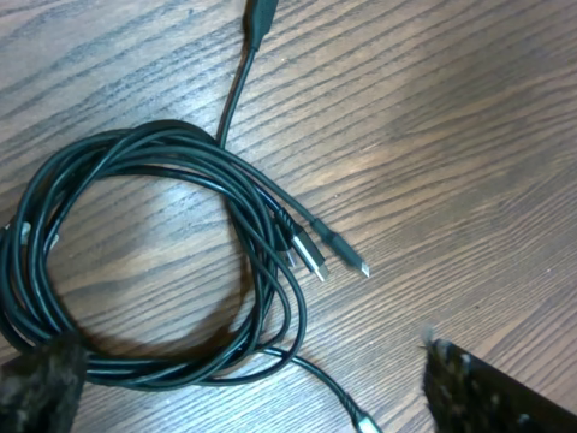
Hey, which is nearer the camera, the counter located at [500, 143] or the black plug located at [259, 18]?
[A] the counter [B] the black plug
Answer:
B
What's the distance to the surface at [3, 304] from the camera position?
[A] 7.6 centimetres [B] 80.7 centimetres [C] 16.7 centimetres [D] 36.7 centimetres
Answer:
C
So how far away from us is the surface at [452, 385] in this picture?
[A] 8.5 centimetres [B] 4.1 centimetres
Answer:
A
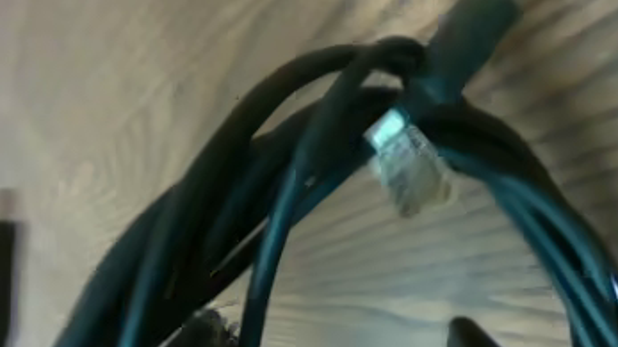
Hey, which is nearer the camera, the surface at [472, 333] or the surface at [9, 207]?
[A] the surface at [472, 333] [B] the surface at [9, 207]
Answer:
A
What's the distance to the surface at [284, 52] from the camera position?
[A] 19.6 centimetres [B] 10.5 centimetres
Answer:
A
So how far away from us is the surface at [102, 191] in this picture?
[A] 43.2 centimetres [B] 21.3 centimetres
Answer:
A
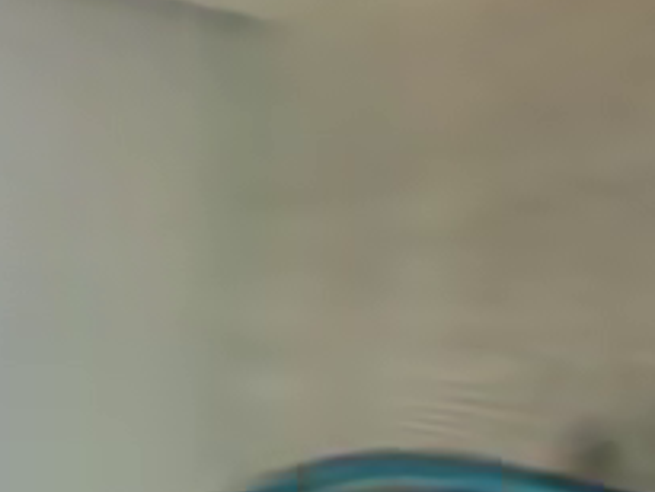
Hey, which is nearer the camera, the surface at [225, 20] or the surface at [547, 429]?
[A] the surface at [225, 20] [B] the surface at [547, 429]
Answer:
B
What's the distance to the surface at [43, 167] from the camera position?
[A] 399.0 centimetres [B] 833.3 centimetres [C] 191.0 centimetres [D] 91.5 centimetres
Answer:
D
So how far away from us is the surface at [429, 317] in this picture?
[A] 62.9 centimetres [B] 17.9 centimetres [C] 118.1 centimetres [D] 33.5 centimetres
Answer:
A
